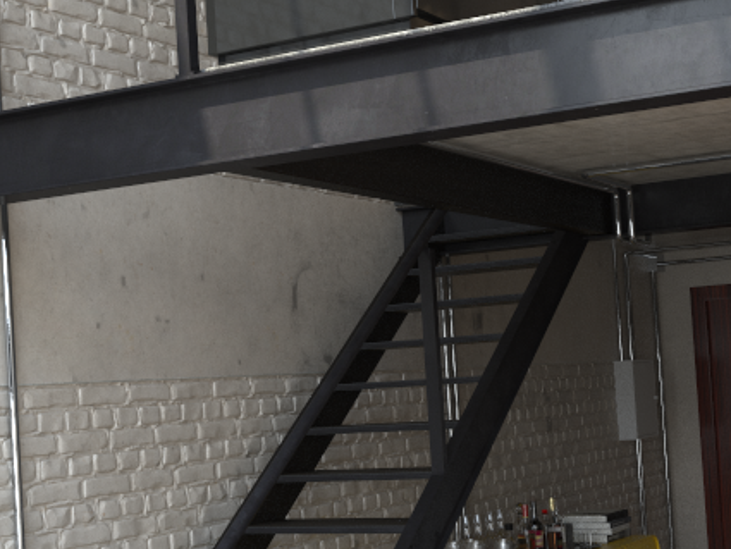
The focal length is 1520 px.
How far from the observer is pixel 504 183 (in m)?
5.75

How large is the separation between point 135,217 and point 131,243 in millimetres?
97

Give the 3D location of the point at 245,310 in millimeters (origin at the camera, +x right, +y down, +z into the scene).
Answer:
(-476, 143, 5987)

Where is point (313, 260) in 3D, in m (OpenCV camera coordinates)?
(-0.22, -0.06, 6.52)

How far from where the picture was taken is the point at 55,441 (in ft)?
16.1

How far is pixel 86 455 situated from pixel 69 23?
147cm

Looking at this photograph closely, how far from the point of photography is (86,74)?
5.22m

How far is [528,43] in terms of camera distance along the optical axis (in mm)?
3620

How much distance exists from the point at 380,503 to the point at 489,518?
0.76 meters

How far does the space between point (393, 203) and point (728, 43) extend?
3.93m

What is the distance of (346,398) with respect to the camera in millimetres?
6209

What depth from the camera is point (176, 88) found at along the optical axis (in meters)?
4.08

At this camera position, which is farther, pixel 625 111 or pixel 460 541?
pixel 460 541

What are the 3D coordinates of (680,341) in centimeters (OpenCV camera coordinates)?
(221, 48, 1088)

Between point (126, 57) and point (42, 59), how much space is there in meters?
0.49

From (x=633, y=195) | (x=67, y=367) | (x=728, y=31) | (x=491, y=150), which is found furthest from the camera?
(x=633, y=195)

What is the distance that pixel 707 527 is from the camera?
10.7m

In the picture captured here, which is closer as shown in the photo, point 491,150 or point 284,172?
point 284,172

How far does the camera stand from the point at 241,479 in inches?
231

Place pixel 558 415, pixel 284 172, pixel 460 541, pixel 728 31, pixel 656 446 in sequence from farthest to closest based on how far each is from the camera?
pixel 656 446 > pixel 558 415 > pixel 460 541 > pixel 284 172 > pixel 728 31

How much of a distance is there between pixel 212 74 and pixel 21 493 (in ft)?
5.05

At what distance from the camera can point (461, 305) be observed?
6427 millimetres

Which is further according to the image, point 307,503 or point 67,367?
point 307,503
